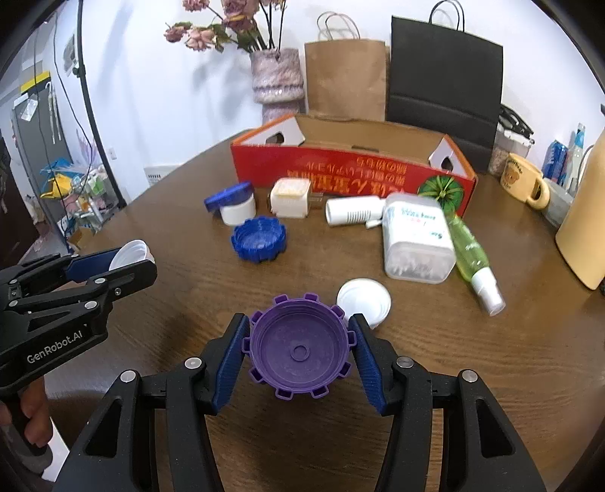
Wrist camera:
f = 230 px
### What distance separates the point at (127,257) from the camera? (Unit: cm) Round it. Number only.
14

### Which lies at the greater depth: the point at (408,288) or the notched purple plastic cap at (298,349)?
point at (408,288)

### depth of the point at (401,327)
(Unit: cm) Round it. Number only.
16

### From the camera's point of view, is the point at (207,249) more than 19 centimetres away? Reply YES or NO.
YES

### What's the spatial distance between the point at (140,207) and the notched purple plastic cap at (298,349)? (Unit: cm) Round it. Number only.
39

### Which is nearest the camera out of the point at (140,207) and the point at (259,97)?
point at (140,207)

